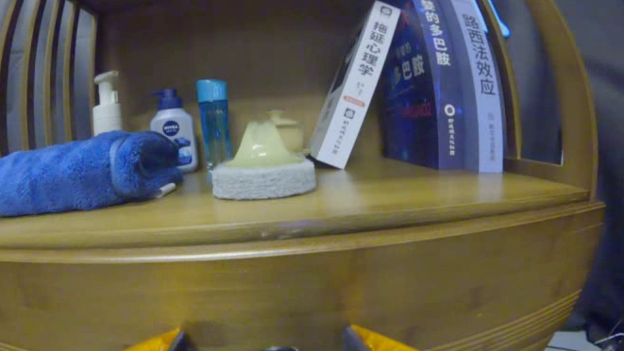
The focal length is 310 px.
Distance between the spot at pixel (330, 228) and the spot at pixel (345, 48) please
(in mm) Format: JSON
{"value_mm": 438}
Distance between the spot at pixel (28, 307) and the spot at pixel (258, 167) please
(in mm) Format: JSON
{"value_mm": 183}
Distance between the spot at pixel (328, 11) and the spot at pixel (319, 325) please
(in mm) Format: JSON
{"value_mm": 531}
Camera-to-spot at pixel (330, 228) range? (in mm) Format: JSON
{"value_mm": 142}
Is the spot at pixel (319, 325) at a shallower depth than the spot at pixel (345, 48)? Format: JSON
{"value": true}
What's the z-distance of the spot at pixel (107, 307) from the camera? (in mm) Format: JSON
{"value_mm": 116}
does the camera sit more than 700 millimetres from the spot at pixel (328, 11)
Format: JSON
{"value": false}
